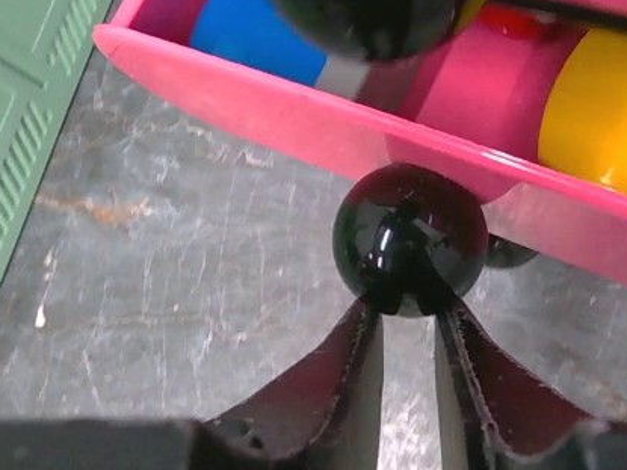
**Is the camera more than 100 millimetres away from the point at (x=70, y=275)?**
yes

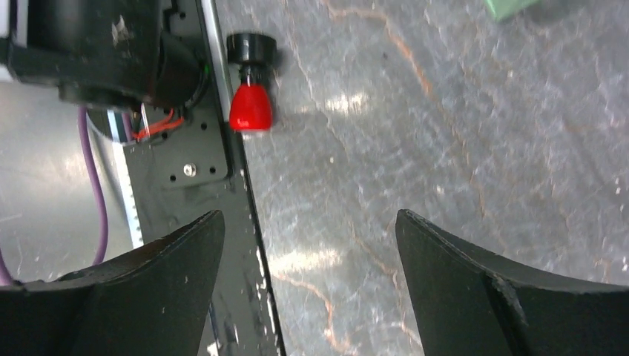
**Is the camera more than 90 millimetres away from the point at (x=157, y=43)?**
yes

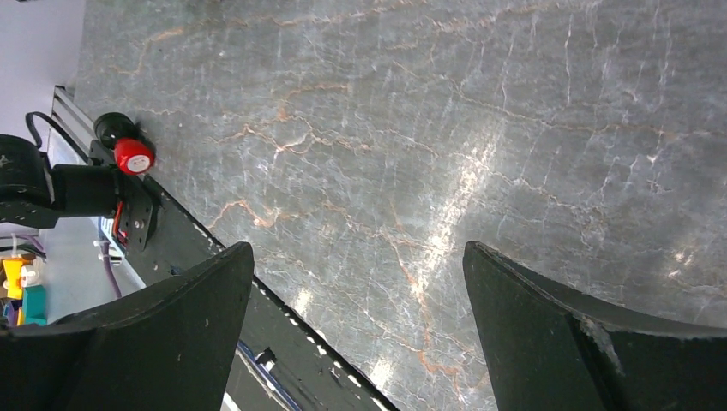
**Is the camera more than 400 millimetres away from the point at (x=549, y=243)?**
no

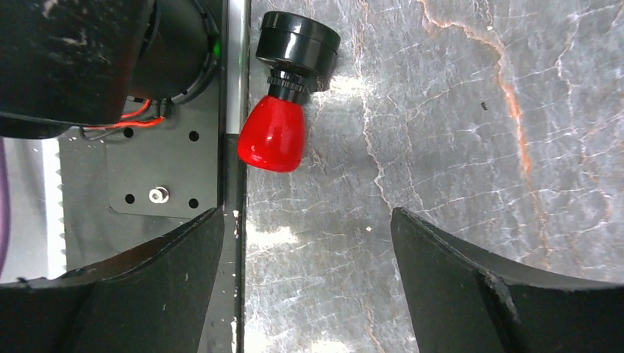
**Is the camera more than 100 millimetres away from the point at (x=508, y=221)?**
yes

